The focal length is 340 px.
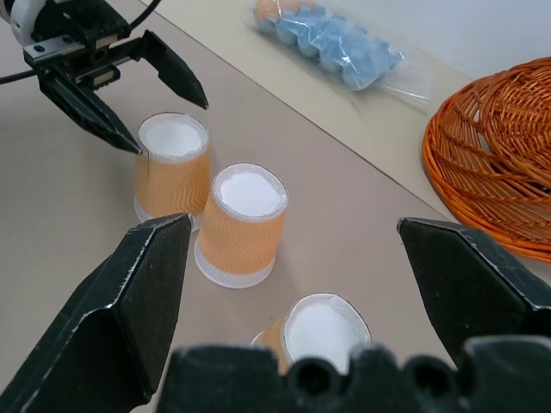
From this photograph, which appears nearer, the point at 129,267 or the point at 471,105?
the point at 129,267

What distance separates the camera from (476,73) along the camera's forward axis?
607 mm

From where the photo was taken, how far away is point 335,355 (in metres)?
0.175

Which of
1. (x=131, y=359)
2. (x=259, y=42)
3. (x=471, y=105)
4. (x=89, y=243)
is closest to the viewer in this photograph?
(x=131, y=359)

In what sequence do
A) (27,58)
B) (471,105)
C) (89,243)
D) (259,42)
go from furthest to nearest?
(259,42) > (471,105) > (89,243) > (27,58)

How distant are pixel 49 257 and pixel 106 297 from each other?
238mm

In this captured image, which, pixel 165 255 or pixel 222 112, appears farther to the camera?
pixel 222 112

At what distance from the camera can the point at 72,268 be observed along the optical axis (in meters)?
0.250

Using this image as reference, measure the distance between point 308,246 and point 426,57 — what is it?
20.92 inches

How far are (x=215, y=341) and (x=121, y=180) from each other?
168 millimetres

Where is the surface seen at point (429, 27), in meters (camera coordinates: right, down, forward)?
(0.291, -0.327, 0.623)

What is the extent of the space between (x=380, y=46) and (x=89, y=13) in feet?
1.451

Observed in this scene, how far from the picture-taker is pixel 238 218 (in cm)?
22.9

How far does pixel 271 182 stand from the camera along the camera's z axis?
0.248m

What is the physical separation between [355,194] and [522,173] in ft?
0.532

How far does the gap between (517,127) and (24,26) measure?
0.449 metres

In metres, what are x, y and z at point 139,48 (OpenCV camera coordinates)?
(-0.108, -0.129, 0.277)

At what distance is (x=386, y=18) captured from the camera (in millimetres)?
661

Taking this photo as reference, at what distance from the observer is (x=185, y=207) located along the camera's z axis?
28.5 centimetres

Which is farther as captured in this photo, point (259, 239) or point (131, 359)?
point (259, 239)

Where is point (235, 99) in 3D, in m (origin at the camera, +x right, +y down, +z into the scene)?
(-0.047, -0.136, 0.437)

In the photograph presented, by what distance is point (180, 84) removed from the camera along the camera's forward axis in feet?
0.975

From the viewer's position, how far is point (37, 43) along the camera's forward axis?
0.217m
